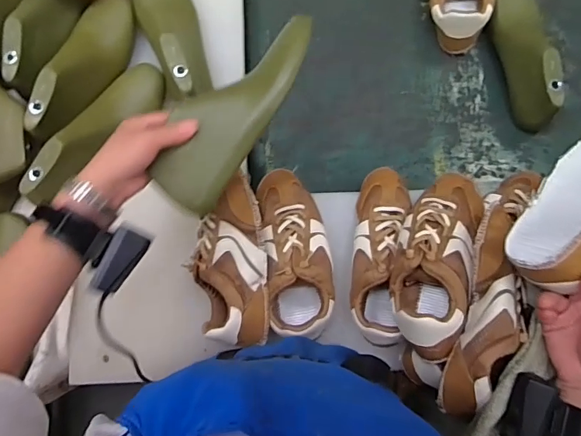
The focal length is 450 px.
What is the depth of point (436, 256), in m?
0.502
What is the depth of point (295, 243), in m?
0.556
